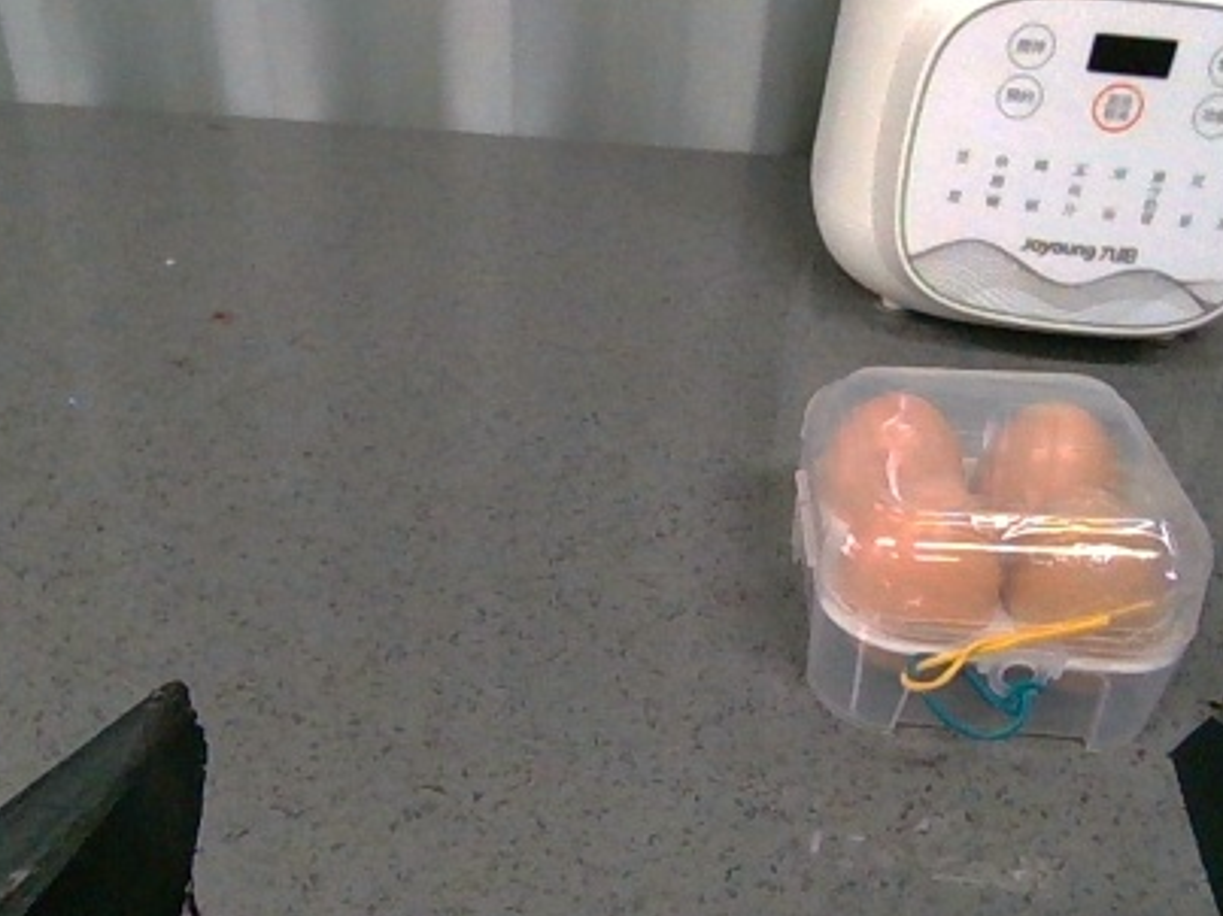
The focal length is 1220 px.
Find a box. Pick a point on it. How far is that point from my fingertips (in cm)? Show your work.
Where the fingertips would meet: at (687, 731), depth ≈ 10.2 cm
Box: at (996, 535), depth ≈ 30.2 cm
Forward = object depth − fingertip depth = 30.2 − 10.2 = 20.0 cm
Right of the fingertips ≈ 9.5 cm
Down from the fingertips ≈ -0.7 cm
Distance = √(forward² + right² + down²) = √(20.0² + 9.5² + (-0.7)²) = 22.2 cm
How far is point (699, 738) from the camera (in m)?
0.323
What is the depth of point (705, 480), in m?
0.432
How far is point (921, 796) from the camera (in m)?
0.309
